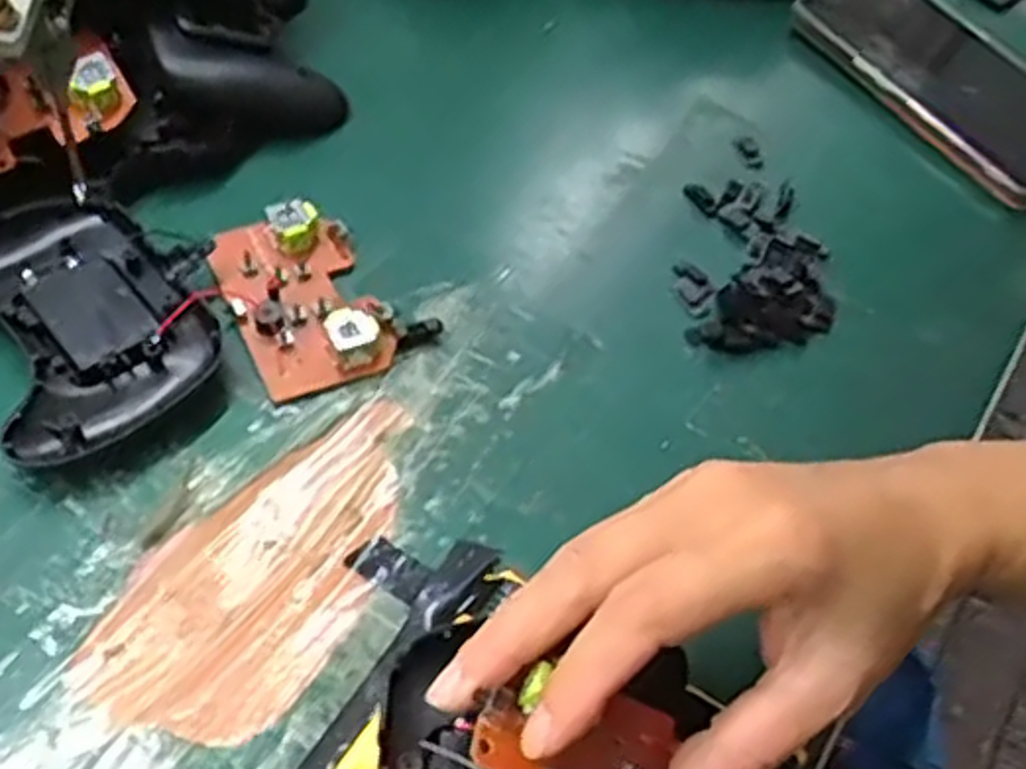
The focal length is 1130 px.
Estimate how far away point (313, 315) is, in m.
0.44
